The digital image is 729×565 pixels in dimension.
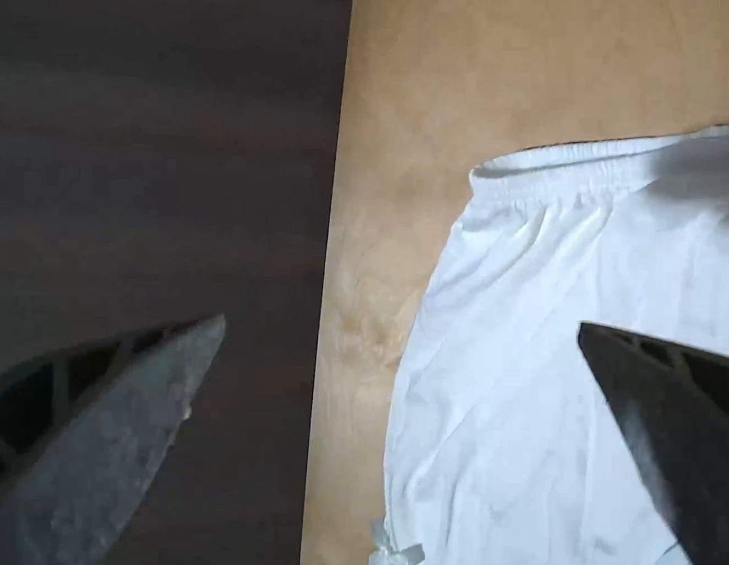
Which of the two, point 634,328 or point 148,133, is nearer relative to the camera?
point 634,328

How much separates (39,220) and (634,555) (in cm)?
87.6

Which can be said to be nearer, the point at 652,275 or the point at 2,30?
the point at 652,275

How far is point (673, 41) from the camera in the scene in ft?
0.668

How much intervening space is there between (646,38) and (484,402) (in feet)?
0.674

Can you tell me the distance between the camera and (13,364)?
848 mm

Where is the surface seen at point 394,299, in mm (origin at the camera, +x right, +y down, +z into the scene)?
(21, 14, 401)

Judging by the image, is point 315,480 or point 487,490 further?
point 315,480

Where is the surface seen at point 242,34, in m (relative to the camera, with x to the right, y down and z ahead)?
(-0.219, -0.421, 0.884)

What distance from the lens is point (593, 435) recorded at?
24.7 centimetres

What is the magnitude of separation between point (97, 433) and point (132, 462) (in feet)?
0.038

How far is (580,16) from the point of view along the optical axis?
0.804ft

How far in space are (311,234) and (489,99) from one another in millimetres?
762

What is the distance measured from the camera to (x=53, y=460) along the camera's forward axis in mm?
67

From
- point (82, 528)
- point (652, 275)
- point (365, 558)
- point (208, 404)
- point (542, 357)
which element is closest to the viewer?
point (82, 528)

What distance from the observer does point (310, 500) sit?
528 millimetres

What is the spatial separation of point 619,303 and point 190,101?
0.822 m

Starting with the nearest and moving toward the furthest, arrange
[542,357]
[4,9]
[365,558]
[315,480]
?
[542,357] < [365,558] < [315,480] < [4,9]

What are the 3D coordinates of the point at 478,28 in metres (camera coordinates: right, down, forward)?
(0.070, -0.156, 0.312)

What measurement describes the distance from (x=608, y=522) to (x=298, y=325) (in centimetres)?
87.1

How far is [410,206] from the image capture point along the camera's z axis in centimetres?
38.0

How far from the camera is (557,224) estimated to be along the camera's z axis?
250 mm

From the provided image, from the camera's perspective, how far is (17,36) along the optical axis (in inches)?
28.74
